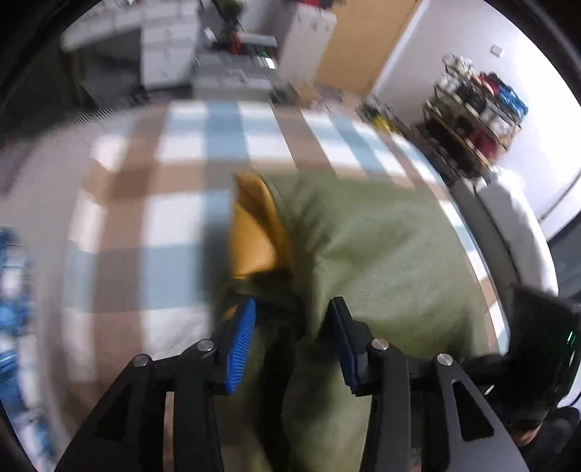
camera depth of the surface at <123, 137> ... 210 mm
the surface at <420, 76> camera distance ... 1243 mm
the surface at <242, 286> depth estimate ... 144 mm
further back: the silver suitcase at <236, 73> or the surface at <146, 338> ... the silver suitcase at <236, 73>
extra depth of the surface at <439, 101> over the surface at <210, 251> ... 862 mm
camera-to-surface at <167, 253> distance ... 161 mm
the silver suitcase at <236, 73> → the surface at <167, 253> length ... 1169 mm
